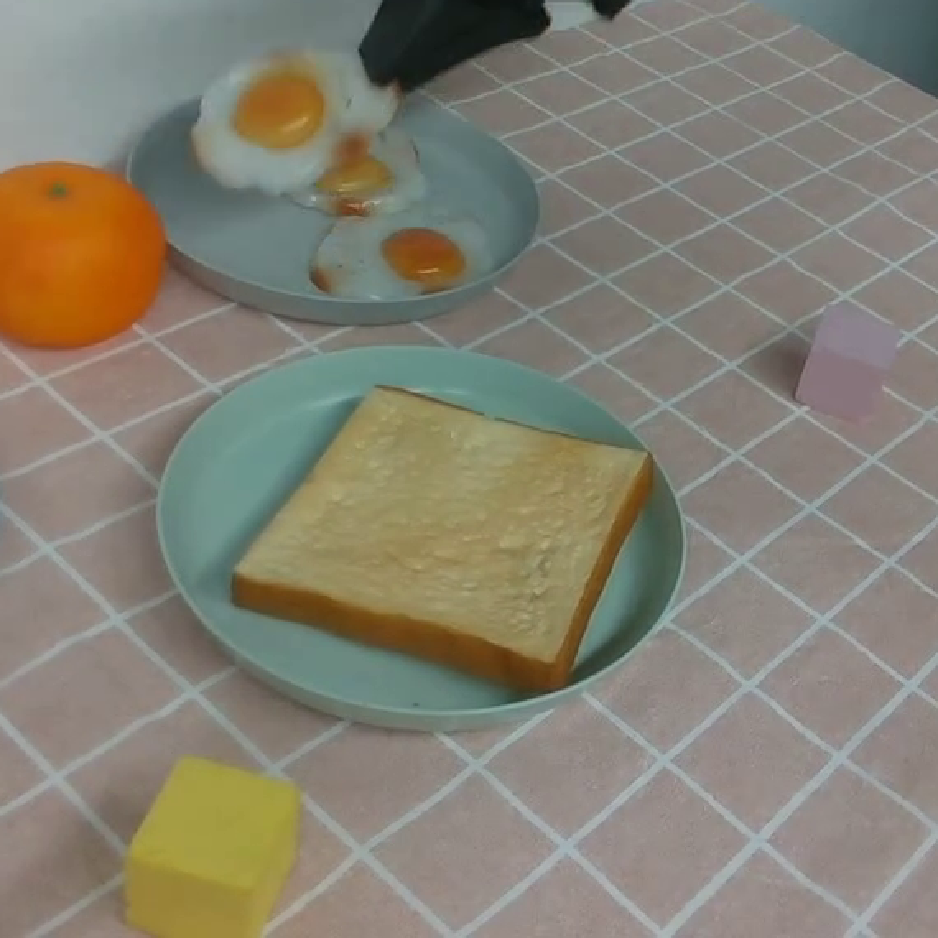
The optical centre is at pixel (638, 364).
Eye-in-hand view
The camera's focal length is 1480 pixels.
Relative to the camera, where is the toast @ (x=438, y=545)? Axes are x right, y down, z forward; units are centimeters.
=> (-7.4, 6.6, 53.7)
